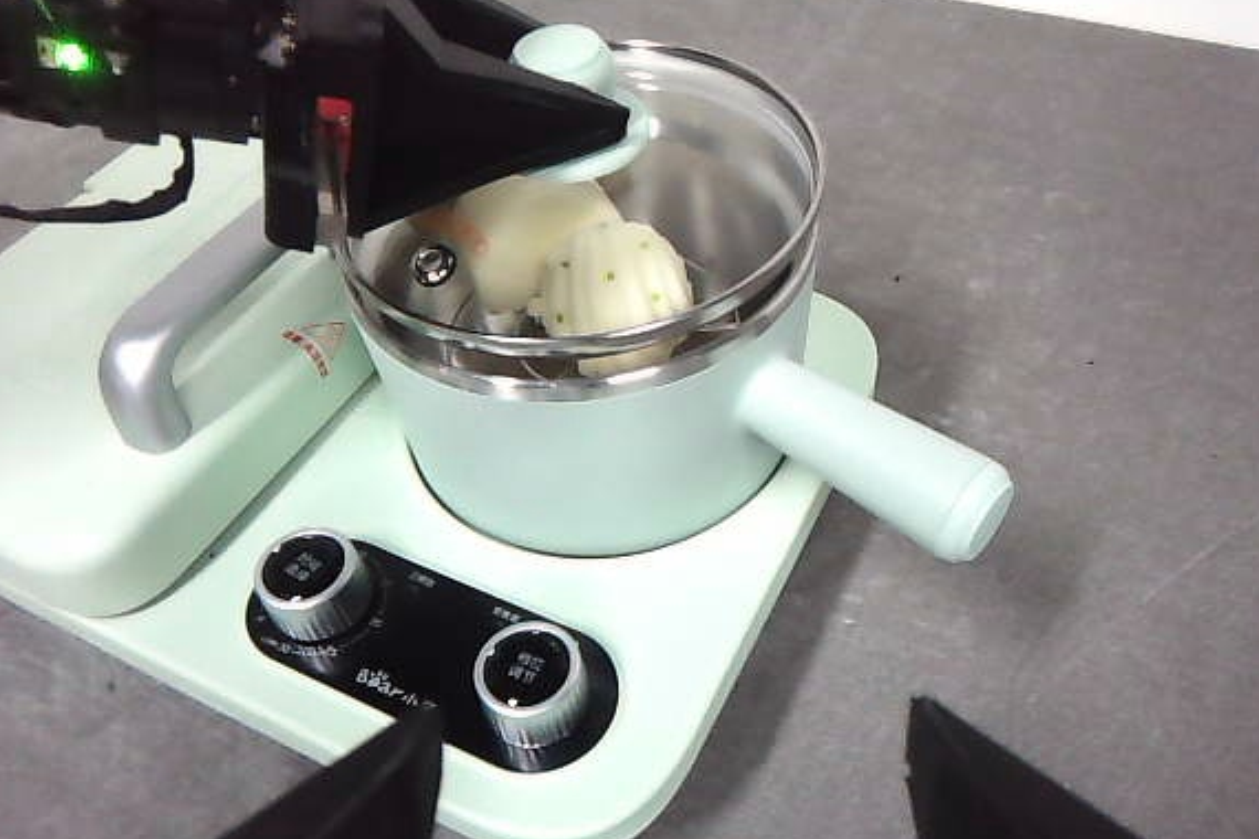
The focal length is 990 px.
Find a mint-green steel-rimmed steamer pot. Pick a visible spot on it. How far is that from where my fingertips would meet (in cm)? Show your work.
Where the fingertips would meet: at (677, 734), depth ≈ 12.3 cm
Mint-green steel-rimmed steamer pot: at (559, 460), depth ≈ 30.7 cm
Forward = object depth - fingertip depth = 30.7 - 12.3 = 18.4 cm
Right of the fingertips ≈ -3.5 cm
Down from the fingertips ≈ -4.0 cm
Distance = √(forward² + right² + down²) = √(18.4² + (-3.5)² + (-4.0)²) = 19.2 cm
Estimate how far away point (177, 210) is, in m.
0.425
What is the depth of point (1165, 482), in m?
0.425
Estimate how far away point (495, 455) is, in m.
0.311
